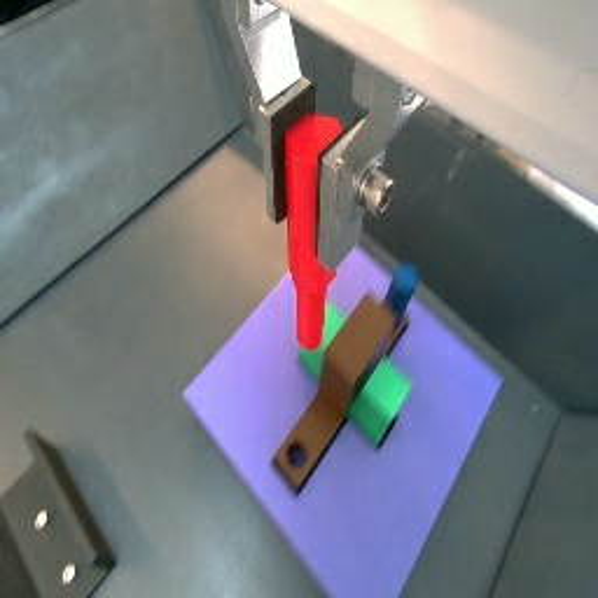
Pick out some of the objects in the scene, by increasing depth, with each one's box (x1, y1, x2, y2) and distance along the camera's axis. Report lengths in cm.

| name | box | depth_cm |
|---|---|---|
| brown bracket | [273, 294, 406, 493] | 30.0 |
| purple square board | [185, 250, 500, 598] | 31.6 |
| blue peg | [385, 264, 418, 322] | 33.6 |
| black metal bracket | [0, 430, 114, 598] | 34.0 |

